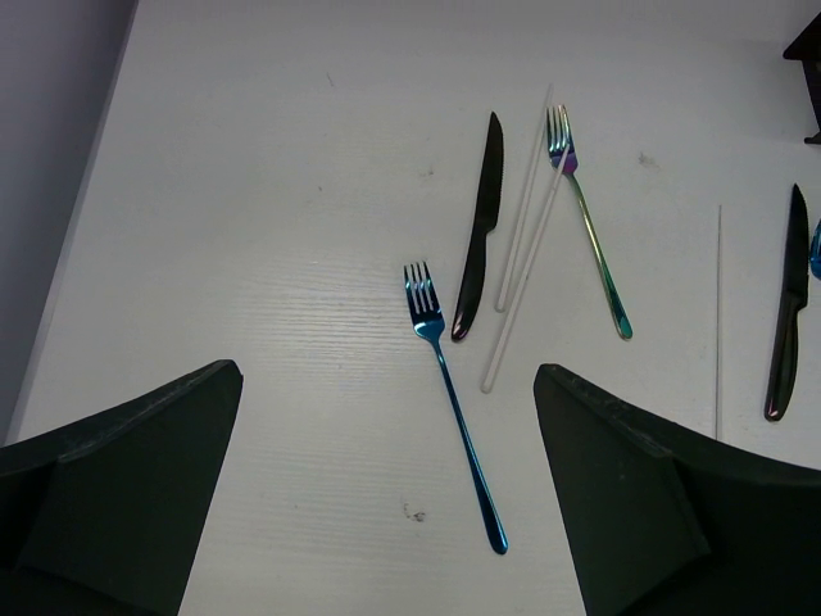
Question: Once the image is turned upside down by a half-turn rotation, is the iridescent fork seen at column 588, row 217 on the left or right of the long blue fork seen at column 450, row 398?
Answer: Left

Question: In the horizontal range covered by the iridescent fork seen at column 588, row 217 and the long blue fork seen at column 450, row 398, is the long blue fork seen at column 450, row 398 at the right or left end?
Answer: Left

Question: Treating the image as a 2D array with row 0 at the bottom, is the long blue fork seen at column 450, row 398 in a higher-numbered row than the iridescent fork seen at column 588, row 217?
Answer: No

